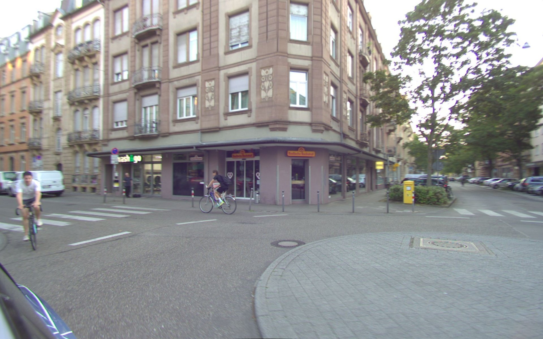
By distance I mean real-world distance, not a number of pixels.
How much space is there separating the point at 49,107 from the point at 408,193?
3152cm

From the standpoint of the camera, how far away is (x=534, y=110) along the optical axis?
3038cm

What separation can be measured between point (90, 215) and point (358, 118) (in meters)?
19.3

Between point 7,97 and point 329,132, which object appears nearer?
point 329,132

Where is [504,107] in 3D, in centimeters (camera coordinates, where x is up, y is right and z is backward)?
(340, 1353, -1608)

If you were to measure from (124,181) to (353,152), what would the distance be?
50.6 ft

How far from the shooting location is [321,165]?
15112mm

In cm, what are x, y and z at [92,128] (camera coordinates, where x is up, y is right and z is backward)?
(323, -1464, -2362)

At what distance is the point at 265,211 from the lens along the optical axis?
1274 centimetres

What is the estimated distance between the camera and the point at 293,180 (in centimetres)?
1489

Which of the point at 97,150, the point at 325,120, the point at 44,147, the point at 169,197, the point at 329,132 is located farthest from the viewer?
the point at 44,147

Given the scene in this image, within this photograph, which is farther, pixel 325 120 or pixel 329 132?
pixel 329 132

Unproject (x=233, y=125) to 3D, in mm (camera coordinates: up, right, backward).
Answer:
(2408, -1936, -16132)

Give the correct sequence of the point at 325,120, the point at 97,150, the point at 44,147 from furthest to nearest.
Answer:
1. the point at 44,147
2. the point at 97,150
3. the point at 325,120

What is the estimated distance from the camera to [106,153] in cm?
1990

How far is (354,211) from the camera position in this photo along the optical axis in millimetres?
12337

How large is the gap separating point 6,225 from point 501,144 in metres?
42.7

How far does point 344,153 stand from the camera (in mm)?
18507

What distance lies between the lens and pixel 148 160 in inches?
851

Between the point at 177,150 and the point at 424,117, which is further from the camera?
the point at 424,117

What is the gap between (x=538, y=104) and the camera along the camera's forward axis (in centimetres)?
3055

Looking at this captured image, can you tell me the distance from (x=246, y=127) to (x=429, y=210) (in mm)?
10139

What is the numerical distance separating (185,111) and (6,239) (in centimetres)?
1250
